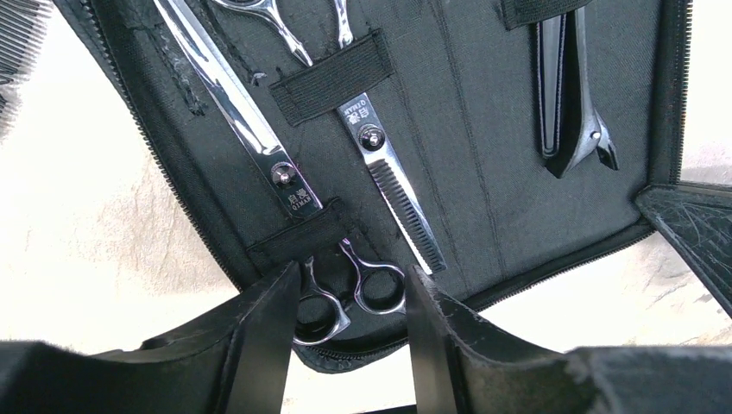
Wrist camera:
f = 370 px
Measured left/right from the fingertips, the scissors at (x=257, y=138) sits 3.1 centimetres left.
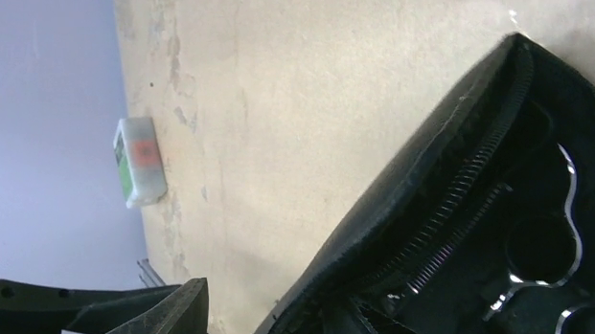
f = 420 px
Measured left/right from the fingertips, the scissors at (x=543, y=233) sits 9.0 centimetres right.
